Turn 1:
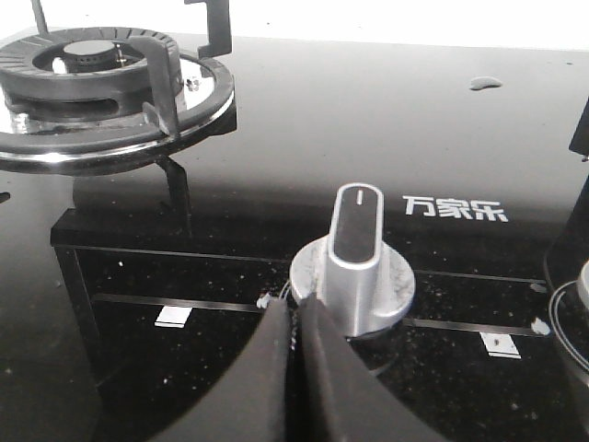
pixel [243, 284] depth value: 17.1 centimeters
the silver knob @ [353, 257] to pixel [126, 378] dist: 8.0 centimeters
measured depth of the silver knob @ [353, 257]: 12.7 centimeters
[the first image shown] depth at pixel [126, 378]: 14.1 centimeters
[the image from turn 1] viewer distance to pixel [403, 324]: 15.8 centimeters
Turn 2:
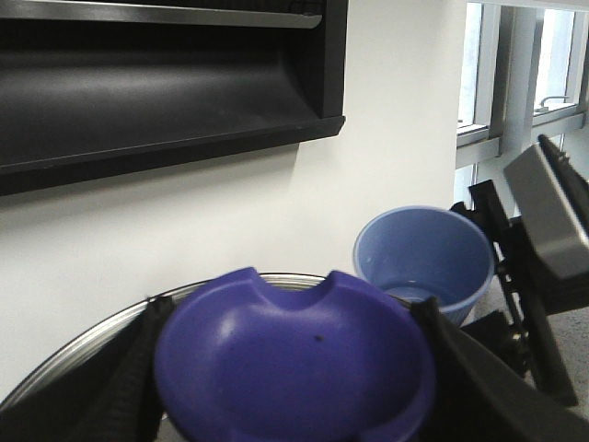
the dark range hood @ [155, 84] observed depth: 40.2 centimeters
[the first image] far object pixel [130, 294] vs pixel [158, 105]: pixel [158, 105]
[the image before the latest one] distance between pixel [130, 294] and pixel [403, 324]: 9.9 centimeters
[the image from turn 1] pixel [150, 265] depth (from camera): 18.0 centimeters
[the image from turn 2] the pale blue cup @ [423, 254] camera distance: 34.0 centimeters
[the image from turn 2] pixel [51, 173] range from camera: 33.2 centimeters
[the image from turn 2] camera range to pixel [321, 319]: 9.6 centimeters
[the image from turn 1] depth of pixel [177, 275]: 17.5 centimeters
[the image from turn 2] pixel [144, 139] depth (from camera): 38.1 centimeters
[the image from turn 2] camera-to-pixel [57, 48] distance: 35.2 centimeters
